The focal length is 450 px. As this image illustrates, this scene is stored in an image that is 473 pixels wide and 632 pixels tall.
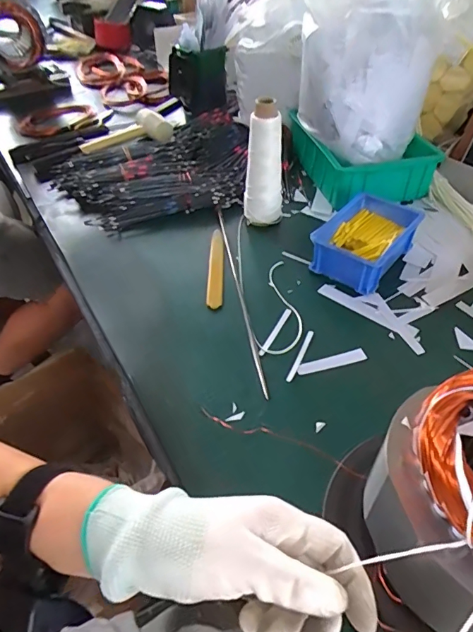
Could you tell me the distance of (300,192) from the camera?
763mm

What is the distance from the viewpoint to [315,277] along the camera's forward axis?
611 mm

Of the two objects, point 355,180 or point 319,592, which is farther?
point 355,180

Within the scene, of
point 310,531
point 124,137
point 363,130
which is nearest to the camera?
point 310,531

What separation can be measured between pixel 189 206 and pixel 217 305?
0.716 ft

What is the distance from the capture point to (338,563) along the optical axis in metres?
0.270

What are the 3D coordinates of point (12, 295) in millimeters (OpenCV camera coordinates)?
(-519, -48, 1038)

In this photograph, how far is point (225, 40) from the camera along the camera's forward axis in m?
0.926

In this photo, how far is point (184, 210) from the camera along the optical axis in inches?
27.72

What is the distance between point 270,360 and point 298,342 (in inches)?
1.61

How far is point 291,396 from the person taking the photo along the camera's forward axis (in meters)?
0.468

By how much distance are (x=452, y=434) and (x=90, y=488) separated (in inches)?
9.10

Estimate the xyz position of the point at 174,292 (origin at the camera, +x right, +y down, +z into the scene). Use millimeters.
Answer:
(-84, -32, 600)

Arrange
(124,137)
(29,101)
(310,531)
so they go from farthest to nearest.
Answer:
(29,101) → (124,137) → (310,531)

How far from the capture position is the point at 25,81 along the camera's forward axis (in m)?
1.037

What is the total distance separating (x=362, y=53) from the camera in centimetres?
63.1

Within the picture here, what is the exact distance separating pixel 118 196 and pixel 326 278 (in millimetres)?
351

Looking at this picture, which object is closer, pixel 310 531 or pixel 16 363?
pixel 310 531

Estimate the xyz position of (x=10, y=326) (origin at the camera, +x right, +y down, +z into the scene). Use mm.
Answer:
(-551, 25, 1094)

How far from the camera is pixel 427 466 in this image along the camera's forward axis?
0.261 metres

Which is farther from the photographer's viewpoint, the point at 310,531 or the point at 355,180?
the point at 355,180

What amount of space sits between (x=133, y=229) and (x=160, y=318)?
179 mm

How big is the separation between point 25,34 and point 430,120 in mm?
882
